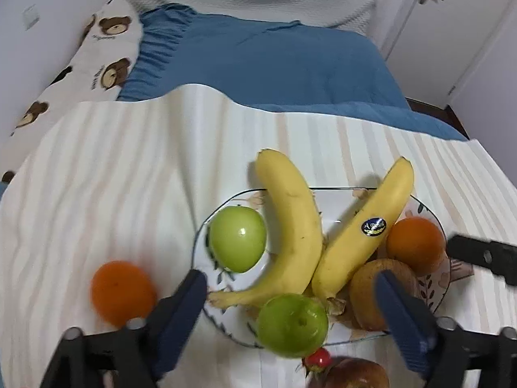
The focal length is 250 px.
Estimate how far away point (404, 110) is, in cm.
39.0
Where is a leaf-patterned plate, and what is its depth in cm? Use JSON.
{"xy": [339, 205], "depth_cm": 25.9}
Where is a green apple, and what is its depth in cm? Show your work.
Position in the image: (237, 229)
Edges: (237, 206), (237, 272)
Apparent span = 272 - 206 = 66 px
True span ~ 5.8 cm
Depth = focal length * true span / apparent span = 250 * 5.8 / 66 = 22.0 cm
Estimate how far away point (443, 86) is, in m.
1.630
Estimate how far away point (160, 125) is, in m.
0.261
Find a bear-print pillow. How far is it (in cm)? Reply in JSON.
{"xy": [97, 71], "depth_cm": 62.3}
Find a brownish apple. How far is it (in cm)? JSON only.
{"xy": [356, 386], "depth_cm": 16.8}
